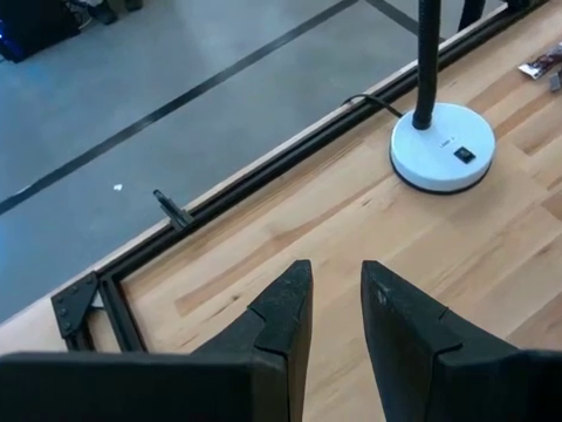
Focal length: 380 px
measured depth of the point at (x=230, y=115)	185.7 centimetres
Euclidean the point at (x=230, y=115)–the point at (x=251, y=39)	56.0 centimetres
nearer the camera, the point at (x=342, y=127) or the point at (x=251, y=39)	The point at (x=342, y=127)
